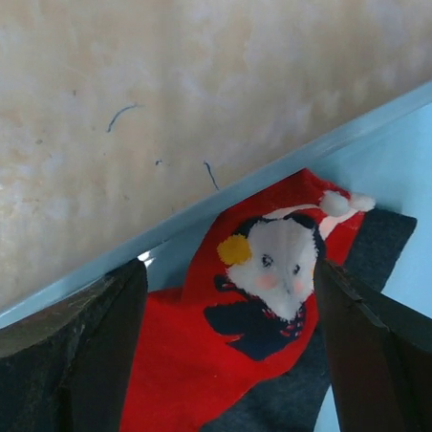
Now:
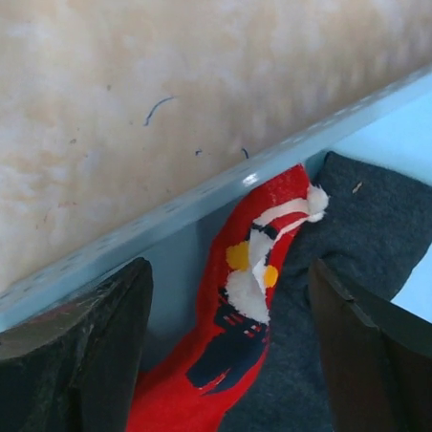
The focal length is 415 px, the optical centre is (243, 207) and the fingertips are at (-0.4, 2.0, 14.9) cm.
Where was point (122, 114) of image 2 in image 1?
[86, 119]
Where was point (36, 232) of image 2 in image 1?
[3, 222]
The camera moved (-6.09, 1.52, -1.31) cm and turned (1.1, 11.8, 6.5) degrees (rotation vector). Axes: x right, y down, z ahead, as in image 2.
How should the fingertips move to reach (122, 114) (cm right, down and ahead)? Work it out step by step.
Same point in image 1: (86, 119)
Lens distortion: small
Without the rotation = (86, 119) rotated by (-1.1, -11.8, -6.5) degrees = (-31, 143)
Parallax in x = -31 - 122 = -153 px
Pixels from centre = -31 - 243 = -274 px
Depth = (focal length · move right - pixels from centre · move ahead) / parallax = (415 · (-6.09) - (-274) · (-1.31)) / (-153) = (-2527.35 - 358.94) / (-153) = -2886.29 / (-153) = 18.9 cm
Right of the camera = (x - centre x) · depth / focal length = (122 - 243) · 18.9 / 415 = -5.5 cm
Down from the camera = (y - centre y) · depth / focal length = (114 - 207) · 18.9 / 415 = -4.2 cm
From the fingertips = (right, down, depth) - fingertips = (-5.5, -4.2, 18.9) - (-0.4, 2.0, 14.9) = (-5.1, -6.2, 4.0) cm
Would the fingertips close on that exact spot? no
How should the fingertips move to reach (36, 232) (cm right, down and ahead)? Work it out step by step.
Same point in image 1: (3, 222)
Lens distortion: small
Without the rotation = (3, 222) rotated by (-1.1, -11.8, -6.5) degrees = (-124, 270)
Parallax in x = -124 - 36 = -160 px
Pixels from centre = -124 - 243 = -367 px
Depth = (focal length · move right - pixels from centre · move ahead) / parallax = (415 · (-6.09) - (-367) · (-1.31)) / (-160) = (-2527.35 - 480.77) / (-160) = -3008.12 / (-160) = 18.8 cm
Right of the camera = (x - centre x) · depth / focal length = (36 - 243) · 18.8 / 415 = -9.4 cm
Down from the camera = (y - centre y) · depth / focal length = (232 - 207) · 18.8 / 415 = 1.1 cm
From the fingertips = (right, down, depth) - fingertips = (-9.4, 1.1, 18.8) - (-0.4, 2.0, 14.9) = (-9.0, -0.9, 3.9) cm
Would the fingertips close on that exact spot? no
